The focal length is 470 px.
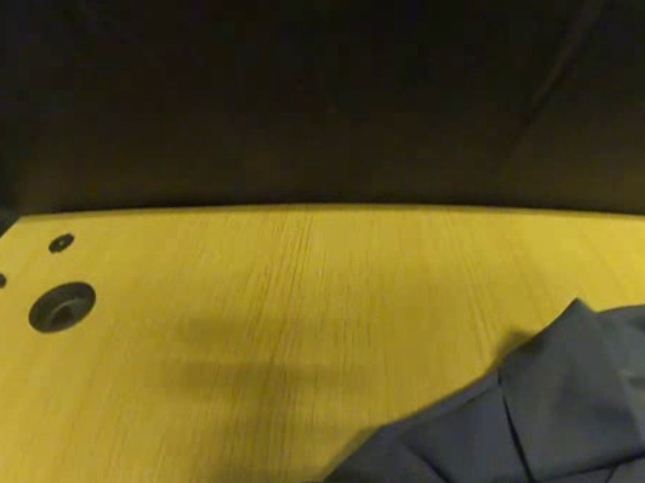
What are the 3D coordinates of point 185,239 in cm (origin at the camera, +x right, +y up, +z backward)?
(-10.6, 0.4, -34.3)

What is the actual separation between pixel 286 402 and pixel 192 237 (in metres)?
0.18

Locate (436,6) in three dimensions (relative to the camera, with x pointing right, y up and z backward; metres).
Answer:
(0.058, 0.150, -0.217)

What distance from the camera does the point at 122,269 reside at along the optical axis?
31.5 centimetres

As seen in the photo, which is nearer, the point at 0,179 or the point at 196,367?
the point at 196,367

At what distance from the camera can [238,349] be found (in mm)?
247

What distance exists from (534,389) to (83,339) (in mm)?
264

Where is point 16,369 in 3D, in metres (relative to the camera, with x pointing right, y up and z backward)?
(-0.200, -0.083, -0.236)

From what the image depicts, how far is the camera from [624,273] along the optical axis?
28.6cm

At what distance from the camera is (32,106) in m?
0.27

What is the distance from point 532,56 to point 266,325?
0.24 metres

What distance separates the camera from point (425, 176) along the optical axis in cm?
33.4

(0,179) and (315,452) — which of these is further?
(0,179)

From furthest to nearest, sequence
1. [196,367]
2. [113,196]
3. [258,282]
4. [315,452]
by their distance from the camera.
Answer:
[113,196], [258,282], [196,367], [315,452]

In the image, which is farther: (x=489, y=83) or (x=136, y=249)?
(x=136, y=249)

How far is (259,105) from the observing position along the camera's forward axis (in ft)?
0.94

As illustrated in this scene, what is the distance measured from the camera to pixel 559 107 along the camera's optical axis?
0.27 m

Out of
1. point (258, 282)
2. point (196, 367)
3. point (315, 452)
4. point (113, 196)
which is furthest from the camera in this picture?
point (113, 196)

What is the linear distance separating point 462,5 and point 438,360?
226 millimetres

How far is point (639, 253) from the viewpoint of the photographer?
1.007 ft

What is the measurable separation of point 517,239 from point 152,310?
0.874 ft

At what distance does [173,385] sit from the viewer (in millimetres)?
226

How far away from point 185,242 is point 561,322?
0.27 meters
